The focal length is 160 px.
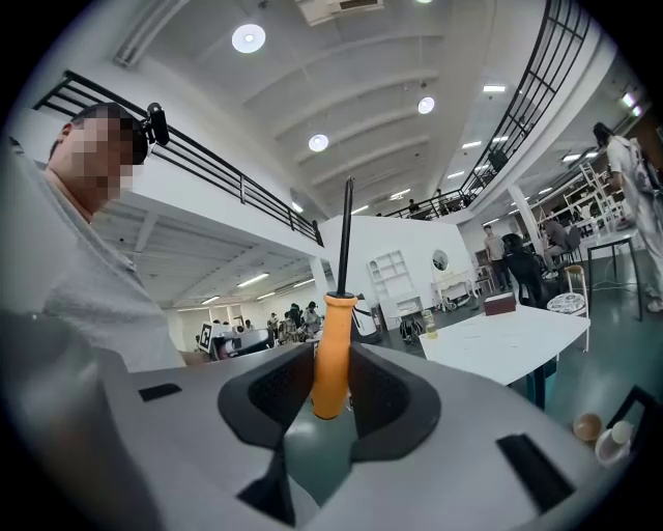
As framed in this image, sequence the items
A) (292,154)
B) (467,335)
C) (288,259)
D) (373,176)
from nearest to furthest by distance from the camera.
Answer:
(467,335)
(288,259)
(292,154)
(373,176)

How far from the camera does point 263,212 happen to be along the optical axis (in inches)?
108.19

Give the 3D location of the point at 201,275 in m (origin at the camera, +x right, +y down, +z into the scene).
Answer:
(-3.177, 0.195, 3.119)

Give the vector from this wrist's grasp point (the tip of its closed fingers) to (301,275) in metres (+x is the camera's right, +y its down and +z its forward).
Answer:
(-1.256, 0.272, 6.074)

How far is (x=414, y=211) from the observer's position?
565.3 centimetres

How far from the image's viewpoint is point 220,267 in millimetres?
3099

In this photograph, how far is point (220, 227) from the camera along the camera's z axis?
158.7 cm

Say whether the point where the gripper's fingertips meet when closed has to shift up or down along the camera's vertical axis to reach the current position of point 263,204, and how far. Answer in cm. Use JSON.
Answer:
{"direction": "up", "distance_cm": 125.8}

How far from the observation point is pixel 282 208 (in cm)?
347.5

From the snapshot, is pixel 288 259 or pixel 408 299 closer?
pixel 408 299

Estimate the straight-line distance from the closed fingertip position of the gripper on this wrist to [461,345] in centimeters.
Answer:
86.1

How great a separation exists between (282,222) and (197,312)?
5873 millimetres

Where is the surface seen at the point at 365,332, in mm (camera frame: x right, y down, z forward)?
(639, 1319, 3010)

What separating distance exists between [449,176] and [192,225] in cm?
1071.3

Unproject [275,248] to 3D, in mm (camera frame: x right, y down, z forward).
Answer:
(-1063, -342, 2738)

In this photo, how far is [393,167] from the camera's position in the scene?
6355mm

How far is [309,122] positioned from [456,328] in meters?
5.86

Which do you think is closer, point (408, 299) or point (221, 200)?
point (221, 200)

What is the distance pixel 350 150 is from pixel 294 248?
4851 mm

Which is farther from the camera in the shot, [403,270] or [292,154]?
[292,154]

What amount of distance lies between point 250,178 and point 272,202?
0.72m

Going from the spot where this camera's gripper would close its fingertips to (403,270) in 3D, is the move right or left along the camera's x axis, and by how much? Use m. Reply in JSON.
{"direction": "right", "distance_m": 1.892}

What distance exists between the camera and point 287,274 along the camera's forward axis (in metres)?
5.41

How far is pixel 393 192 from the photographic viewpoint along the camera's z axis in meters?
8.13

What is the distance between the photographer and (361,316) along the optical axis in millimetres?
3097

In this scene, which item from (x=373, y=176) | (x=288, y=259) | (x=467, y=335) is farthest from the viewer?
(x=373, y=176)

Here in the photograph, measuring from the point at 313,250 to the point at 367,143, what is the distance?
4.79 metres
